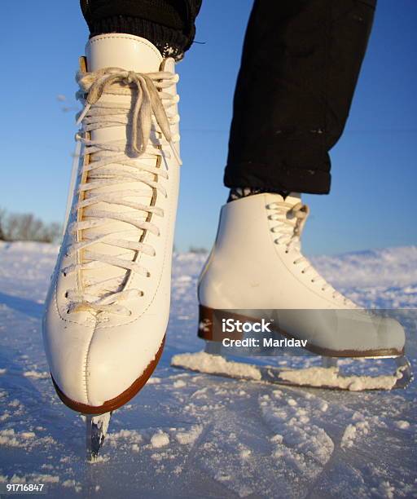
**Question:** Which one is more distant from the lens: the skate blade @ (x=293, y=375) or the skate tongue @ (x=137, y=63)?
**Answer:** the skate blade

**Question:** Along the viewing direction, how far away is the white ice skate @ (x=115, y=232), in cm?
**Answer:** 47.6 cm

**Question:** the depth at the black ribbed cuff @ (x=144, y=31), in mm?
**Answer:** 495 mm

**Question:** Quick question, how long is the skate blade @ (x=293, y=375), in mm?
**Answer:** 240 mm

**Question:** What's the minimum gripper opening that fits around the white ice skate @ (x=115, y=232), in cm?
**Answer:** 8.5 cm

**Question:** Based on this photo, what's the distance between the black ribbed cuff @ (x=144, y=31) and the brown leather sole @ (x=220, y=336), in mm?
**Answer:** 302 mm

